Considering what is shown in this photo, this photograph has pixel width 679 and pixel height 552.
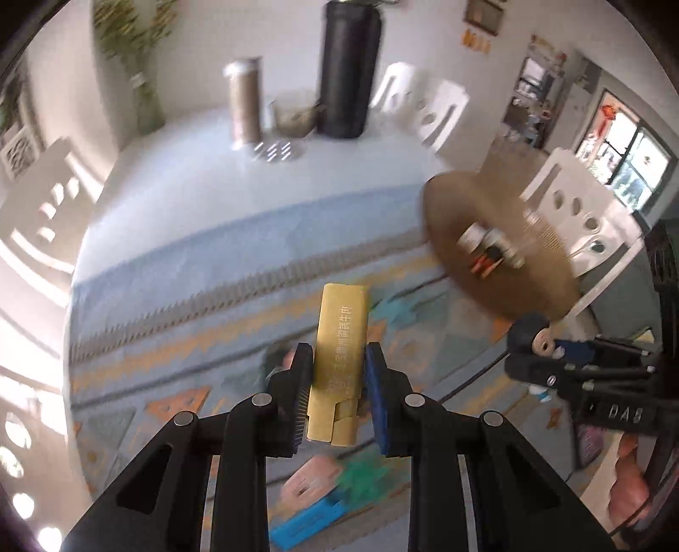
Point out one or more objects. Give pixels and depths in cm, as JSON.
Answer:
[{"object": "black cylinder", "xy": [348, 68], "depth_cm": 36.5}, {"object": "long gold box", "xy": [342, 340], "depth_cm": 11.9}, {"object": "pink tag", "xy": [312, 480], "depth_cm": 17.6}, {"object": "patterned mat", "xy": [178, 340], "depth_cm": 24.0}]

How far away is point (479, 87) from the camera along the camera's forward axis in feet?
3.019

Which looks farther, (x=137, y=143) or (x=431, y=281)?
(x=137, y=143)

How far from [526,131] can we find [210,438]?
414.2 cm

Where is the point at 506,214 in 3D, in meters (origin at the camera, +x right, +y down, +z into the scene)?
(0.286, -0.117, 0.362)

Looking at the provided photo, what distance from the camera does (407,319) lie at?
282 millimetres

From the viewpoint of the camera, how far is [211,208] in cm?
35.5

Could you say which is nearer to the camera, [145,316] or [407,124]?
[145,316]

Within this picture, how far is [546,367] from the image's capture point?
11.0 centimetres

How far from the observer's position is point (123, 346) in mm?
223

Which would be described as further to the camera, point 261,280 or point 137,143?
point 137,143

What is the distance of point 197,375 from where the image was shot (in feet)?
0.735

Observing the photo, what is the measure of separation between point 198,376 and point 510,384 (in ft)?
1.142

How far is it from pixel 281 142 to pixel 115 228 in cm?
36.5

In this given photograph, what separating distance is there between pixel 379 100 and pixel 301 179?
24.21 inches

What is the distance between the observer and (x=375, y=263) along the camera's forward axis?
32.3cm

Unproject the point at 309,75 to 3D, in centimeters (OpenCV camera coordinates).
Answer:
(-9.7, -73.8, 70.3)

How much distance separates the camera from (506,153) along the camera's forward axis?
2.698 metres
